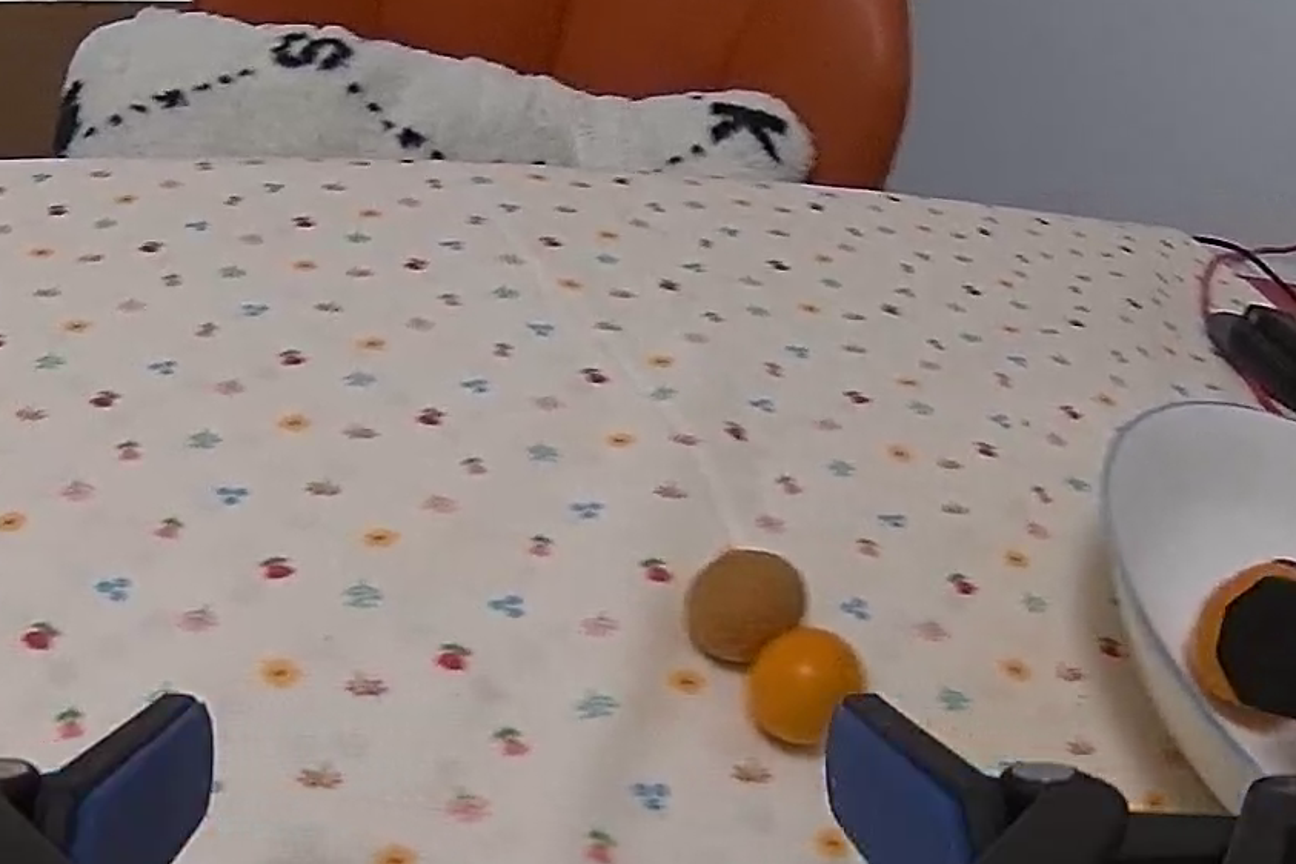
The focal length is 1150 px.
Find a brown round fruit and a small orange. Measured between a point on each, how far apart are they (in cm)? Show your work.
Brown round fruit: at (746, 595), depth ≈ 24.7 cm
Small orange: at (806, 672), depth ≈ 22.9 cm
Gap in the image plane ≈ 1.7 cm
Depth gap = 24.7 - 22.9 = 1.8 cm
Total distance = √(gap in the image plane² + depth gap²) = √(1.7² + 1.8²) = 2.5 cm
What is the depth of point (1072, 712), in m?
0.26
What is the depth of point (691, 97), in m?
0.70
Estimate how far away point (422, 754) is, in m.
0.22
